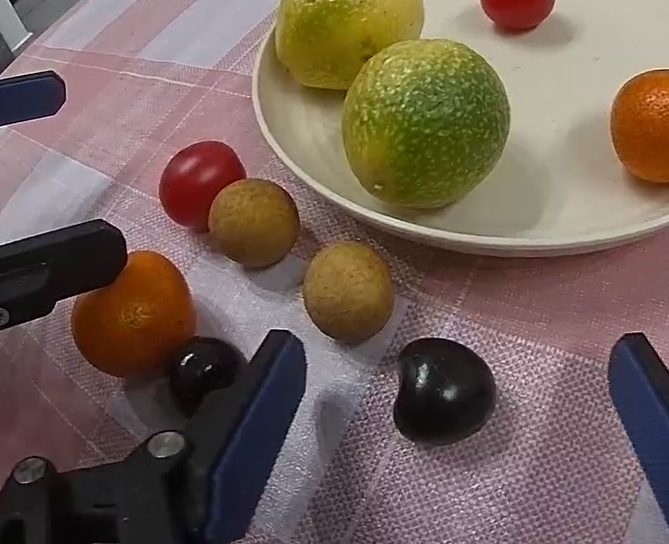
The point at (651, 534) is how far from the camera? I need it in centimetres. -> 9.7
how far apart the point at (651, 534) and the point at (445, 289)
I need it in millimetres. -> 91
